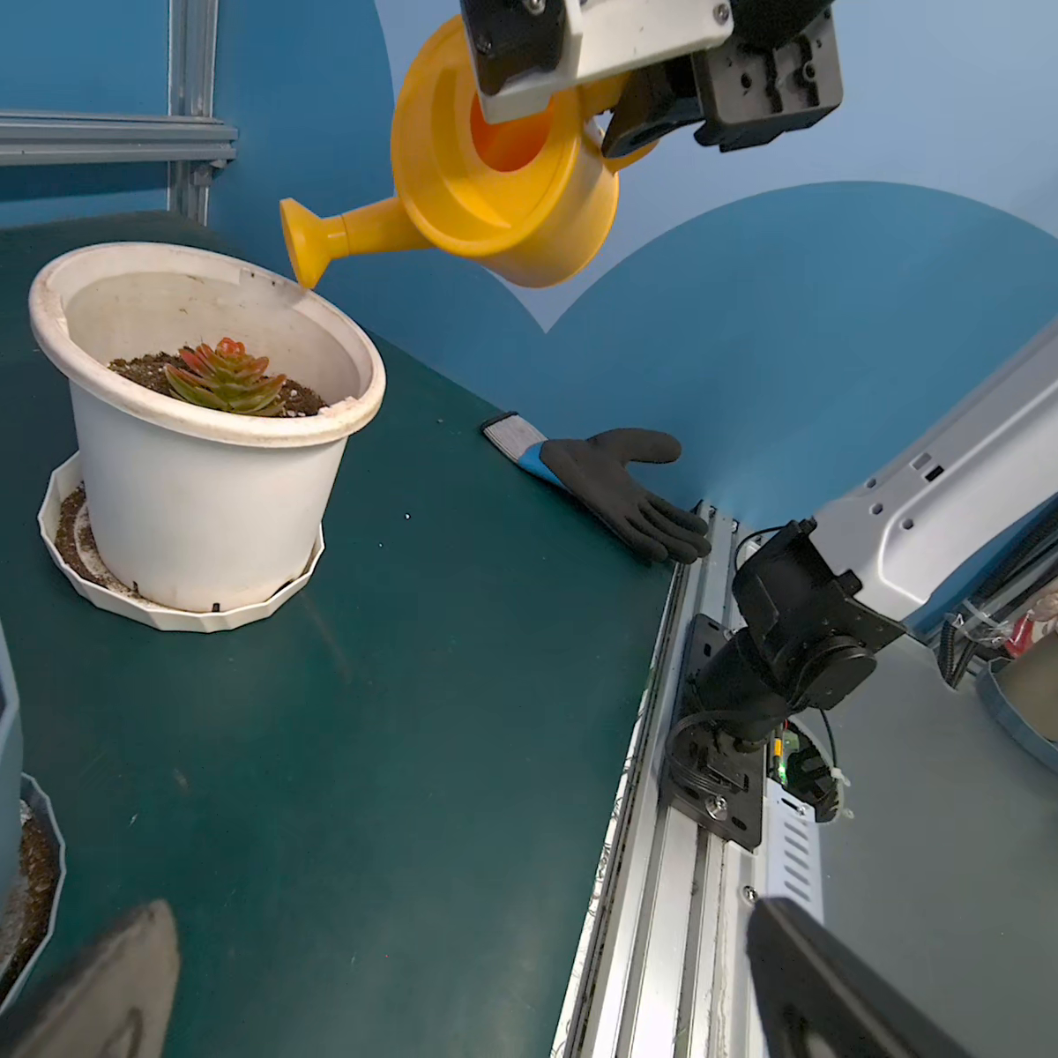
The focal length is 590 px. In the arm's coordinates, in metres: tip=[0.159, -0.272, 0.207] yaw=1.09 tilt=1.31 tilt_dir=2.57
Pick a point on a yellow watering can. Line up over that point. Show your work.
Yellow watering can: pixel (508, 183)
Going straight down, the gripper lands: below the image
Offset right in the image ≈ 0.006 m
Offset up in the image ≈ 0.278 m
Image right, in the arm's axes = (cos(yaw), sin(yaw)) = (cos(1.09), sin(1.09)) = (0.462, 0.887)
Image up, in the arm's axes = (-sin(yaw), cos(yaw)) = (-0.887, 0.462)
Move = offset right · image right + offset up · image up = 0.006 · (0.462, 0.887) + 0.278 · (-0.887, 0.462) = (-0.244, 0.134) m
Target = tip + move = (0.159, -0.272) + (-0.244, 0.134) = (-0.085, -0.138) m
Length of the move = √((-0.244)² + 0.134²) = 0.278 m
Lined up before the move (within 0.02 m)? 0.278 ≥ 0.02, so no
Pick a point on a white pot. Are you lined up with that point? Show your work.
White pot: pixel (195, 512)
Going straight down, the gripper lands: below the image
Offset right in the image ≈ -0.099 m
Offset up in the image ≈ 0.196 m
Image right, in the arm's axes = (cos(yaw), sin(yaw)) = (cos(1.09), sin(1.09)) = (0.462, 0.887)
Image up, in the arm's axes = (-sin(yaw), cos(yaw)) = (-0.887, 0.462)
Move = offset right · image right + offset up · image up = -0.099 · (0.462, 0.887) + 0.196 · (-0.887, 0.462) = (-0.220, 0.003) m
Target = tip + move = (0.159, -0.272) + (-0.220, 0.003) = (-0.061, -0.269) m
Length of the move = √((-0.220)² + 0.003²) = 0.220 m
Lined up (within 0.02 m)? 0.220 ≥ 0.02, so no
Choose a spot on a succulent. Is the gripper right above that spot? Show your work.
Succulent: pixel (222, 376)
Going straight down, the gripper lands: below the image
Offset right in the image ≈ -0.107 m
Offset up in the image ≈ 0.257 m
Image right, in the arm's axes = (cos(yaw), sin(yaw)) = (cos(1.09), sin(1.09)) = (0.462, 0.887)
Image up, in the arm's axes = (-sin(yaw), cos(yaw)) = (-0.887, 0.462)
Move = offset right · image right + offset up · image up = -0.107 · (0.462, 0.887) + 0.257 · (-0.887, 0.462) = (-0.277, 0.024) m
Target = tip + move = (0.159, -0.272) + (-0.277, 0.024) = (-0.118, -0.248) m
Length of the move = √((-0.277)² + 0.024²) = 0.278 m
Lined up (within 0.02 m)? 0.278 ≥ 0.02, so no
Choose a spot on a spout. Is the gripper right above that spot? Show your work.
Spout: pixel (309, 243)
Going straight down, the gripper lands: below the image
Offset right in the image ≈ -0.082 m
Offset up in the image ≈ 0.320 m
Image right, in the arm's axes = (cos(yaw), sin(yaw)) = (cos(1.09), sin(1.09)) = (0.462, 0.887)
Image up, in the arm's axes = (-sin(yaw), cos(yaw)) = (-0.887, 0.462)
Move = offset right · image right + offset up · image up = -0.082 · (0.462, 0.887) + 0.320 · (-0.887, 0.462) = (-0.322, 0.075) m
Target = tip + move = (0.159, -0.272) + (-0.322, 0.075) = (-0.163, -0.197) m
Length of the move = √((-0.322)² + 0.075²) = 0.331 m
Lined up (within 0.02 m)? 0.331 ≥ 0.02, so no
